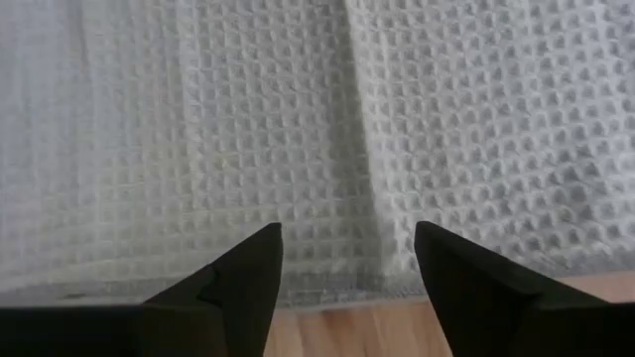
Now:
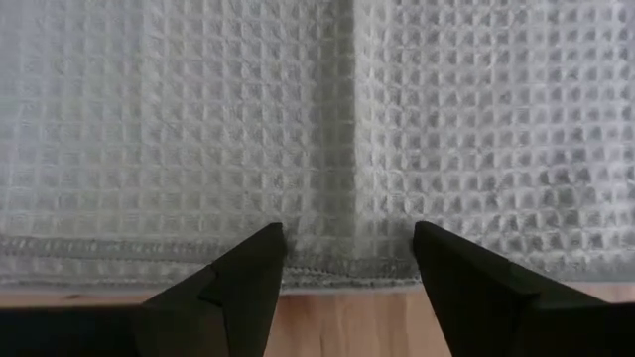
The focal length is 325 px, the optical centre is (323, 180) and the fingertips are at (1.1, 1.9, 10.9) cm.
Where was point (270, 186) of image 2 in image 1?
[301, 218]
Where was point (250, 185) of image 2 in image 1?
[285, 220]
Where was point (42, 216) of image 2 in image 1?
[121, 263]
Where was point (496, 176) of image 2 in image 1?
[505, 183]
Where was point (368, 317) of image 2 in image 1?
[405, 327]
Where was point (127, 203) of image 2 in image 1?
[187, 245]
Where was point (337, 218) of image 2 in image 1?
[364, 241]
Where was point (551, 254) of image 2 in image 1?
[570, 249]
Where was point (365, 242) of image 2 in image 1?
[392, 259]
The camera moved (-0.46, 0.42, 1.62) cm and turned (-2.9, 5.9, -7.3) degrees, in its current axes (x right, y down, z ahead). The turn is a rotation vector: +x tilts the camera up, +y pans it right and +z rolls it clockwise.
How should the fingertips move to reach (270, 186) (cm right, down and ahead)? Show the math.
Match in image 1: (301, 218)
Lens distortion: small, but there's too little parallax to triangulate reliably
Depth ≈ 10.9 cm
Right of the camera = (x - centre x) × depth / focal length = (270 - 323) × 10.9 / 325 = -1.8 cm
Down from the camera = (y - centre y) × depth / focal length = (186 - 180) × 10.9 / 325 = 0.2 cm
From the fingertips = (right, down, depth) - fingertips = (-1.8, 0.2, 10.9) - (1.1, 1.9, 10.9) = (-2.9, -1.7, 0.0) cm
Would the fingertips close on that exact spot? maybe
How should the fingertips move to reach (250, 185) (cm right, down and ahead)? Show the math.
Match in image 1: (285, 220)
Lens distortion: small, but there's too little parallax to triangulate reliably
Depth ≈ 10.9 cm
Right of the camera = (x - centre x) × depth / focal length = (250 - 323) × 10.9 / 325 = -2.4 cm
Down from the camera = (y - centre y) × depth / focal length = (185 - 180) × 10.9 / 325 = 0.2 cm
From the fingertips = (right, down, depth) - fingertips = (-2.4, 0.2, 10.9) - (1.1, 1.9, 10.9) = (-3.5, -1.7, 0.0) cm
Would the fingertips close on that exact spot? maybe
